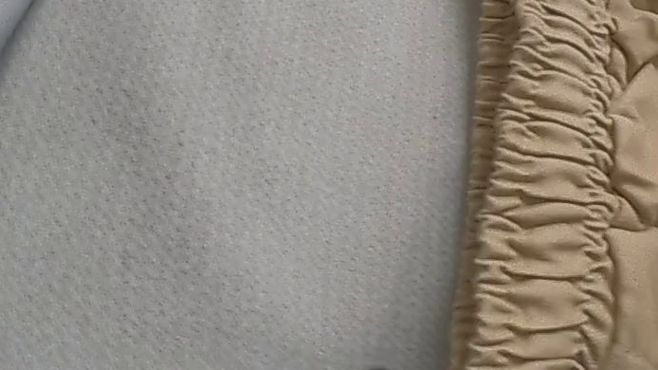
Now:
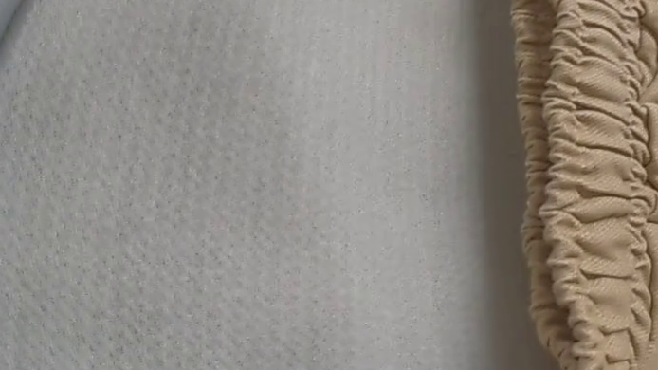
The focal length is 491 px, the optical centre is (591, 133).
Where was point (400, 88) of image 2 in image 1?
[375, 301]
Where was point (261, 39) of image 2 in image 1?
[201, 274]
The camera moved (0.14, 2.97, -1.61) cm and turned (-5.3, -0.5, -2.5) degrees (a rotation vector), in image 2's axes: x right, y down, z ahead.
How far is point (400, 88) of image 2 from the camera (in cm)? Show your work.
In image 1: (375, 301)
Lens distortion: too large to triangulate
Depth ≈ 9.8 cm
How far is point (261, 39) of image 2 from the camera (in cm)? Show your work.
In image 1: (201, 274)
Lens distortion: too large to triangulate
Depth ≈ 7.8 cm
